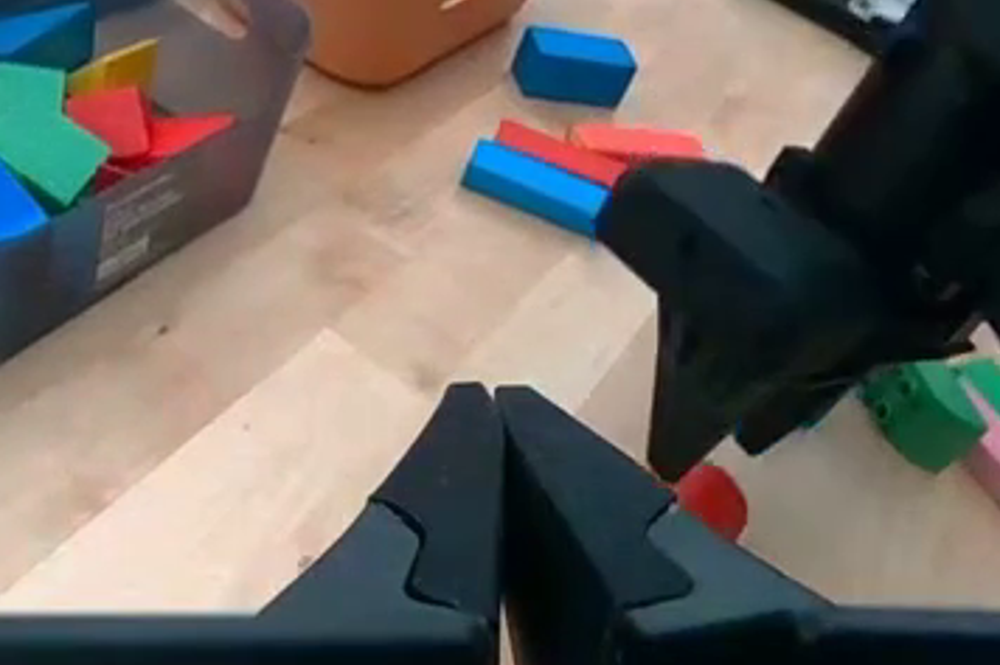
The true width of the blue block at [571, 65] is 0.037 m.
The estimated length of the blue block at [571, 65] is 0.068 m.
